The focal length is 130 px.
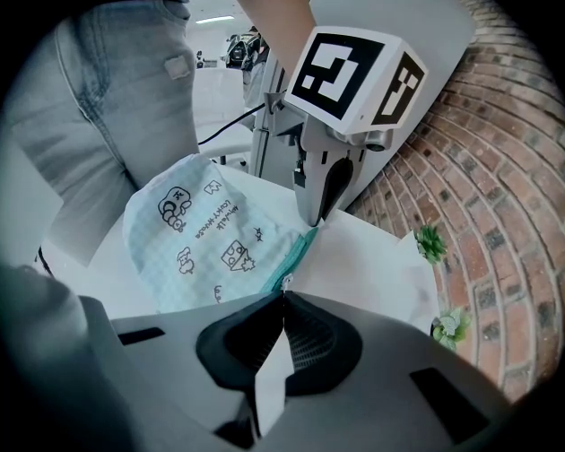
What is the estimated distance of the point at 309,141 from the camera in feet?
0.29

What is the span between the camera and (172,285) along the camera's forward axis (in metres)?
0.09

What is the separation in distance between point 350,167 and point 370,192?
627 millimetres

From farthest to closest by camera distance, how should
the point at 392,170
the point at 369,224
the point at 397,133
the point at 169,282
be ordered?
1. the point at 392,170
2. the point at 397,133
3. the point at 369,224
4. the point at 169,282

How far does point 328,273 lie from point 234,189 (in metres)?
0.15

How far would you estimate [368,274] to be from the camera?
16.7 centimetres

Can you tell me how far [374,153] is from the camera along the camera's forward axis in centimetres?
43.5

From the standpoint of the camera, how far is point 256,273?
0.392ft

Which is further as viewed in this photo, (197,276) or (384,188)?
(384,188)

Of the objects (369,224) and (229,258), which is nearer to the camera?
(229,258)

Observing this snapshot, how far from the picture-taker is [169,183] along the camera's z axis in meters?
0.10

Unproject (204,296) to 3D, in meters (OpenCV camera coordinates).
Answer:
(-0.066, 0.060, 0.099)

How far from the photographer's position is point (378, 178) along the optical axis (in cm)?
56.9

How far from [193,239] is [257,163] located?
55.3 cm

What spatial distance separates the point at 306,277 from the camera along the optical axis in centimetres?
14.5

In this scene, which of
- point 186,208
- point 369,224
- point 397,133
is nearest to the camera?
point 186,208

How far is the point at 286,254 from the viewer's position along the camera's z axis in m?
0.14

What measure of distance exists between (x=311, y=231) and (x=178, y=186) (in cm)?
15.8

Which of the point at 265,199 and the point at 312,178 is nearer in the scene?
the point at 312,178

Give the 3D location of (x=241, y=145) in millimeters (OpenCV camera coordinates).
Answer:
(-287, -560, 842)

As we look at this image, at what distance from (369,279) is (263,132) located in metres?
0.55

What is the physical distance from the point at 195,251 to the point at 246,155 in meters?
1.58

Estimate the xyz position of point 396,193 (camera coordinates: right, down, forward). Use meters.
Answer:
(0.455, -0.131, 0.431)
